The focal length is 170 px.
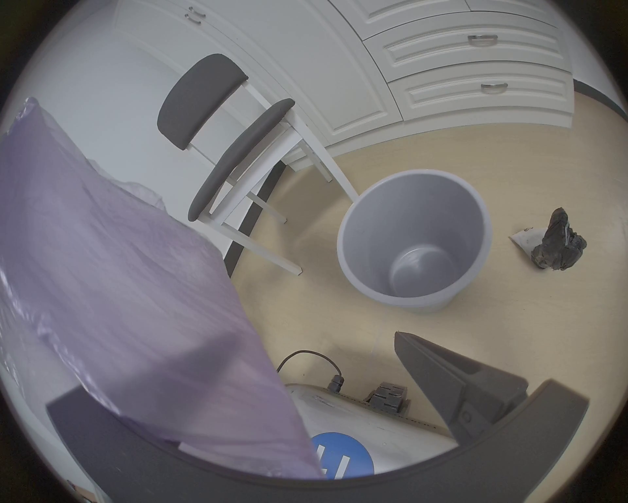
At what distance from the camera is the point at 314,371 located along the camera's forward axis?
44.5cm

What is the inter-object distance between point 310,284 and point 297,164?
85.4cm

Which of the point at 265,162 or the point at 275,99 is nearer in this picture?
the point at 265,162

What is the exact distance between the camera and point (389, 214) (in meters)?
0.333

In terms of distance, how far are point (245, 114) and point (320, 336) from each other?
114.2cm

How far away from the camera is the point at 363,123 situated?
0.649 m

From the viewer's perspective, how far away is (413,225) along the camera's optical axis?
349 millimetres

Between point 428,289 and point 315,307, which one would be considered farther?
point 315,307

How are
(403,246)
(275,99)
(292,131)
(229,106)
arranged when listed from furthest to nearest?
(229,106) → (275,99) → (403,246) → (292,131)

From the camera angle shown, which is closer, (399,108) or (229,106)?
(399,108)

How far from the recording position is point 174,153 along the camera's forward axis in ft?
2.431

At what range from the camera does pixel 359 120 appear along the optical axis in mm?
645

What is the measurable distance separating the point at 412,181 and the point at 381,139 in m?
0.630

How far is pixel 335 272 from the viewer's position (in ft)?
1.843

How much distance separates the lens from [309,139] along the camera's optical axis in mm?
351

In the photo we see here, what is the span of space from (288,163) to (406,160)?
78.7 cm

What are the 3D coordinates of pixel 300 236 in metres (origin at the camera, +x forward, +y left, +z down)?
(0.772, 0.066, -0.072)

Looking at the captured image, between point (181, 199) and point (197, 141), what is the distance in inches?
15.37

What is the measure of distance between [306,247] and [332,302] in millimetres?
277

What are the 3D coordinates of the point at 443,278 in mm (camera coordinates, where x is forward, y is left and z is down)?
(339, -304, 62)

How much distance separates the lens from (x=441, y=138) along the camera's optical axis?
503 mm

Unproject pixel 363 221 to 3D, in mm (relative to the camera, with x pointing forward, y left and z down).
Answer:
(325, -97, -59)

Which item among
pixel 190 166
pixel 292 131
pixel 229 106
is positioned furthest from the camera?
pixel 190 166
